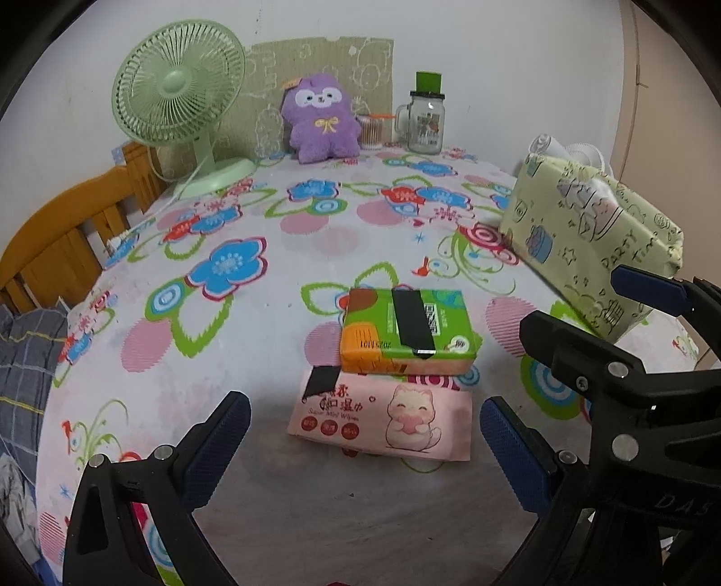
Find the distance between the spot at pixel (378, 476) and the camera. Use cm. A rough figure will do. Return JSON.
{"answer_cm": 12}
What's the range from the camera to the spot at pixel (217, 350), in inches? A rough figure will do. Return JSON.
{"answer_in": 7}
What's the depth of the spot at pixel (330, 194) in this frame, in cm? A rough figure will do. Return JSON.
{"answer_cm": 34}
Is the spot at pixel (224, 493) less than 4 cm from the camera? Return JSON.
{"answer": false}
